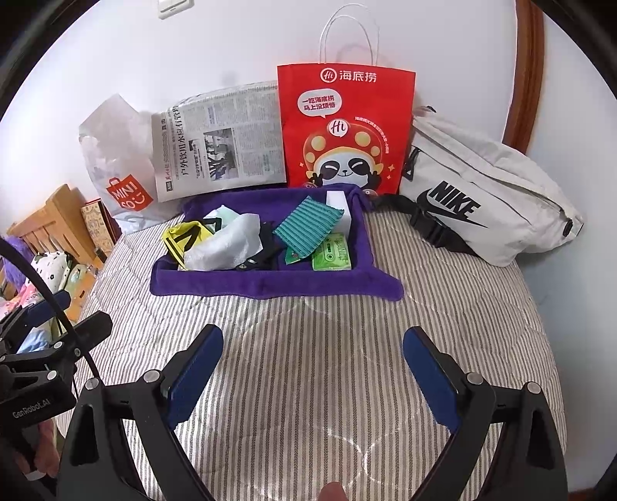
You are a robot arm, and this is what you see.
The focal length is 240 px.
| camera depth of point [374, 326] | 29.6 cm |
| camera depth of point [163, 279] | 32.3 cm |
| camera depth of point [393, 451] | 18.8 cm |
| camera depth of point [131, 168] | 32.0 cm |
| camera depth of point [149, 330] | 29.4 cm |
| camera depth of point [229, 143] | 38.7 cm |
